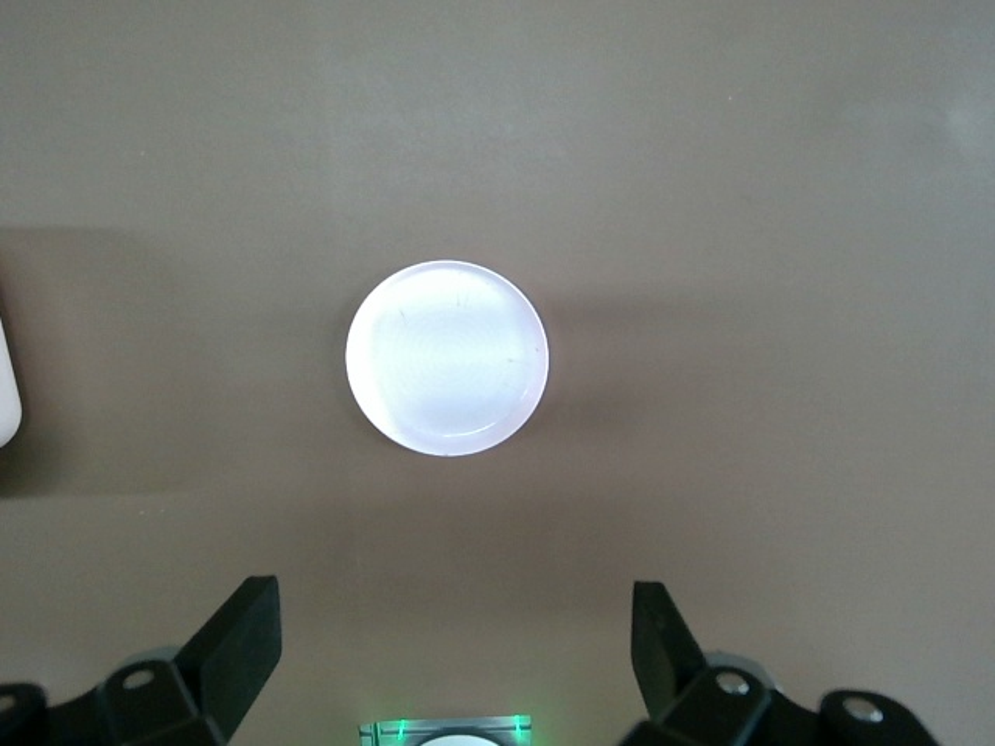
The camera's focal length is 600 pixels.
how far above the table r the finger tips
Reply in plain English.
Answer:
The drop is 41.5 cm.
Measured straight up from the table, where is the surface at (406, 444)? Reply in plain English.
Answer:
It's 1.8 cm up.
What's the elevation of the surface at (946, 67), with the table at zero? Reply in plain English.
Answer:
Its height is 0.0 cm.
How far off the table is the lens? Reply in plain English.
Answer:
It's 55.7 cm up.
